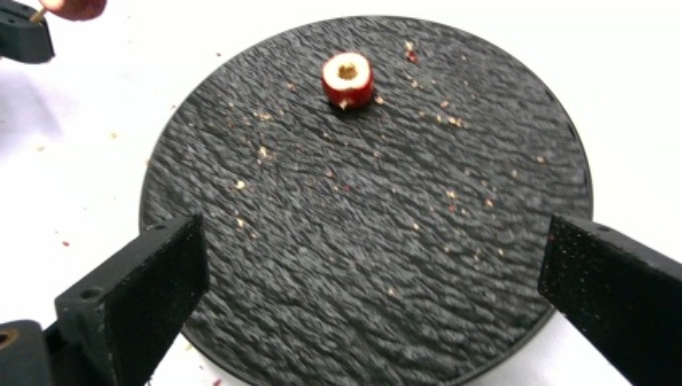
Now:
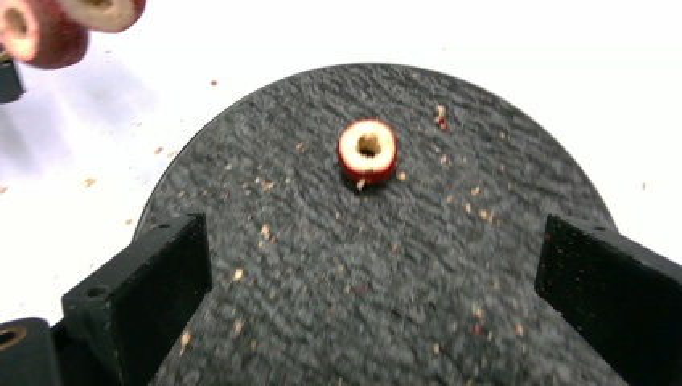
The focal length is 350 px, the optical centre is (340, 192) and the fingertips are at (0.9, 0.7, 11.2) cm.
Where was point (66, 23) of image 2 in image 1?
out of view
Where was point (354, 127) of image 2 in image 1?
[334, 59]
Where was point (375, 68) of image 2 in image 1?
[352, 20]
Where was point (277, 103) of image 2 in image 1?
[270, 54]
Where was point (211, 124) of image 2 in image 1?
[214, 73]
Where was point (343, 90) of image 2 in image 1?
[326, 40]
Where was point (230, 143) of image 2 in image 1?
[231, 87]
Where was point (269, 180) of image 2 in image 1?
[265, 113]
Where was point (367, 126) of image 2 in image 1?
[345, 57]
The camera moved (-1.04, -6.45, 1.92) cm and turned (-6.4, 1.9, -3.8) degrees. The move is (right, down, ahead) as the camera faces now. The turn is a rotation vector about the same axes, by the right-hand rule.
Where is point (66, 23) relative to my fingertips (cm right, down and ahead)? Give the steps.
Match in image 1: out of view, so can't triangulate
Depth ≈ 13.3 cm
Right of the camera = (x - centre x) * depth / focal length = (66 - 340) * 13.3 / 350 = -10.4 cm
Down from the camera = (y - centre y) * depth / focal length = (23 - 192) * 13.3 / 350 = -6.4 cm
From the fingertips = (right, down, depth) - fingertips = (-10.4, -6.4, 13.3) - (0.9, 0.7, 11.2) = (-11.3, -7.1, 2.1) cm
Would closing now pinch that exact spot? no
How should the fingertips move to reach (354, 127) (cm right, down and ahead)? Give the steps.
Match in image 1: (334, 59)
Lens distortion: small
Without the rotation = (334, 59) rotated by (6.4, -1.9, 3.8) degrees = (332, 11)
Disparity in y = 11 - 127 = -116 px
Pixels from centre = 11 - 192 = -181 px
Depth = (focal length * move down - pixels from centre * move ahead) / disparity = (350 * (-6.45) - (-181) * 1.92) / (-116) = (-2257.5 - (-347.52)) / (-116) = -1909.98 / (-116) = 16.5 cm
Right of the camera = (x - centre x) * depth / focal length = (354 - 340) * 16.5 / 350 = 0.7 cm
Down from the camera = (y - centre y) * depth / focal length = (127 - 192) * 16.5 / 350 = -3.1 cm
From the fingertips = (right, down, depth) - fingertips = (0.7, -3.1, 16.5) - (0.9, 0.7, 11.2) = (-0.2, -3.8, 5.3) cm
Would closing now pinch that exact spot? no
